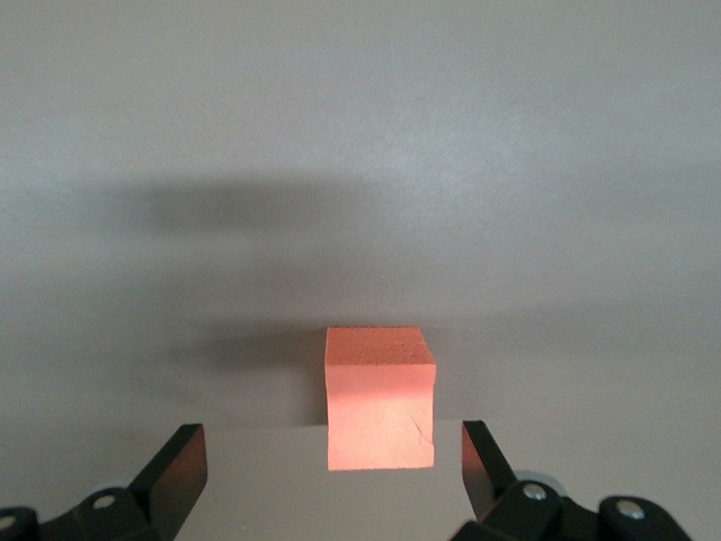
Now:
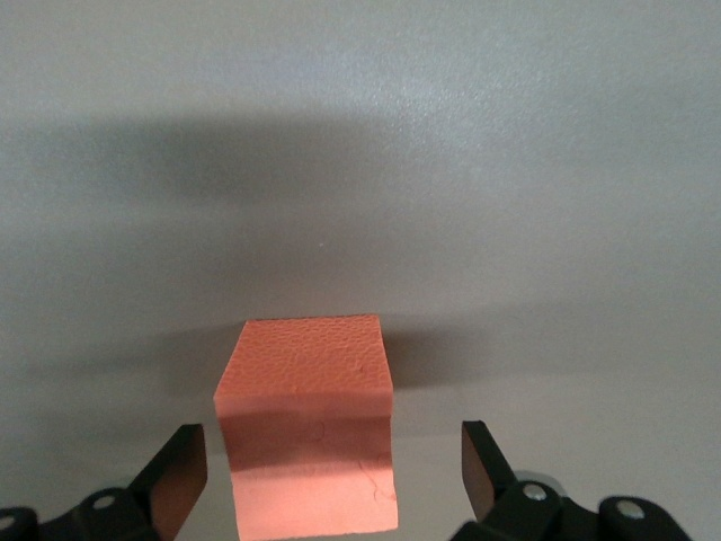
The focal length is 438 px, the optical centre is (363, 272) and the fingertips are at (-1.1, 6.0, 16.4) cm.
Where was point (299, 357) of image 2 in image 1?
[371, 348]
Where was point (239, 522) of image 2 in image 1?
[329, 453]
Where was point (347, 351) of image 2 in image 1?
[402, 345]
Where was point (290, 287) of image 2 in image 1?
[358, 305]
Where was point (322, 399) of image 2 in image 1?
[391, 370]
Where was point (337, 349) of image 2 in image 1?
[395, 345]
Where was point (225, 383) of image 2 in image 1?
[329, 358]
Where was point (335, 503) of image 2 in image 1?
[393, 445]
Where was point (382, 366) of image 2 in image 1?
[427, 354]
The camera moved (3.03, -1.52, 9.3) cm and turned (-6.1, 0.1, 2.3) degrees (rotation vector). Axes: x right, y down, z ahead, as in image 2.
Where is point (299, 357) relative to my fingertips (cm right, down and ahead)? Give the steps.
In image 1: (371, 348)
Lens distortion: small
Without the rotation = (371, 348) rotated by (6.1, -0.1, -2.3) degrees = (372, 300)
Disparity in x = 372 - 299 = 73 px
Pixels from centre = 372 - 363 = 9 px
Depth = (focal length * move right - pixels from centre * move ahead) / disparity = (438 * 3.03 - 9 * 9.3) / 73 = (1327.14 - 83.7) / 73 = 1243.44 / 73 = 17.0 cm
Right of the camera = (x - centre x) * depth / focal length = (299 - 363) * 17.0 / 438 = -2.5 cm
Down from the camera = (y - centre y) * depth / focal length = (357 - 272) * 17.0 / 438 = 3.3 cm
Offset = (right, down, depth) - fingertips = (-2.5, 3.3, 17.0) - (-1.1, 6.0, 16.4) = (-1.4, -2.7, 0.6) cm
Between the fingers? no
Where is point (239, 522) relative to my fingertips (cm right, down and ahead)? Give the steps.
In image 1: (329, 453)
Lens distortion: small
Without the rotation = (329, 453) rotated by (6.1, -0.1, -2.3) degrees = (336, 402)
Disparity in y = 402 - 522 = -120 px
Pixels from centre = 402 - 272 = 130 px
Depth = (focal length * move down - pixels from centre * move ahead) / disparity = (438 * (-1.52) - 130 * 9.3) / (-120) = (-665.76 - 1209) / (-120) = -1874.76 / (-120) = 15.6 cm
Right of the camera = (x - centre x) * depth / focal length = (239 - 363) * 15.6 / 438 = -4.4 cm
Down from the camera = (y - centre y) * depth / focal length = (522 - 272) * 15.6 / 438 = 8.9 cm
Offset = (right, down, depth) - fingertips = (-4.4, 8.9, 15.6) - (-1.1, 6.0, 16.4) = (-3.3, 2.9, -0.8) cm
Between the fingers? no
